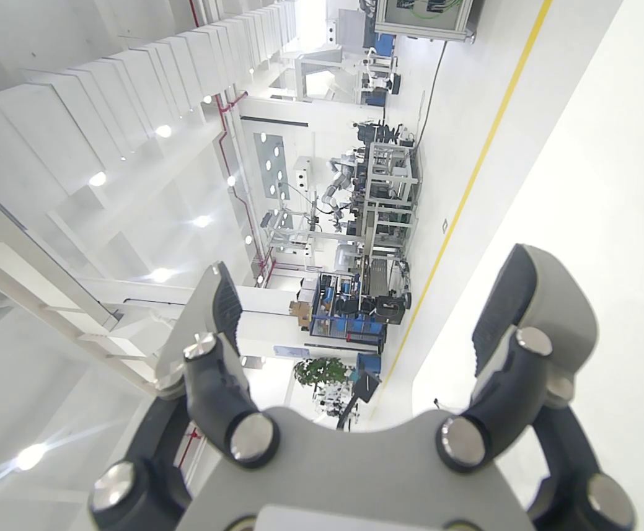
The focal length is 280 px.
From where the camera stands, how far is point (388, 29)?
2.378 metres

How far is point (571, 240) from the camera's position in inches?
9.80

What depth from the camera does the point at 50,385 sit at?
4654 millimetres

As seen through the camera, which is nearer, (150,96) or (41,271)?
(150,96)

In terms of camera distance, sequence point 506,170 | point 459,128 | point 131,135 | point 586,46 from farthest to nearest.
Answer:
point 131,135 > point 459,128 > point 506,170 > point 586,46

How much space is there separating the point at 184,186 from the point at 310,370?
14.056ft

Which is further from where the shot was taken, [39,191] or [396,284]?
[396,284]

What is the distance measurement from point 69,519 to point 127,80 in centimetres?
643.9

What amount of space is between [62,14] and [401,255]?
507.0 centimetres

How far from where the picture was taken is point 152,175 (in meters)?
4.212

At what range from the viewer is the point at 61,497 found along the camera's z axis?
5009mm

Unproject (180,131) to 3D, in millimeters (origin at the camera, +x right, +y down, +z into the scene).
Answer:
(-2224, -2176, 4614)

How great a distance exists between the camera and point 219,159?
18.525 ft

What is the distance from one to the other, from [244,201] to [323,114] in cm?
264.1

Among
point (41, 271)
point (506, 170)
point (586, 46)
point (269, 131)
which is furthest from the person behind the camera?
point (269, 131)

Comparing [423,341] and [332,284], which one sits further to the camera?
[332,284]

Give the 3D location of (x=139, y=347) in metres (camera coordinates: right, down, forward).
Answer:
(-2.768, 1.246, 4.876)

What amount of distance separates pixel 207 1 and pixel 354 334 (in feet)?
19.669

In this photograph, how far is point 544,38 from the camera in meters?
1.275

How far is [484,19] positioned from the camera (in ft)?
6.568

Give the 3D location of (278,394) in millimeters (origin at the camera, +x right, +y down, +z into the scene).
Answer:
(-967, 3081, 7161)

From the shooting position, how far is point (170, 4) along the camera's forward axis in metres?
3.935

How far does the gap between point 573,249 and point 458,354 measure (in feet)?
1.126
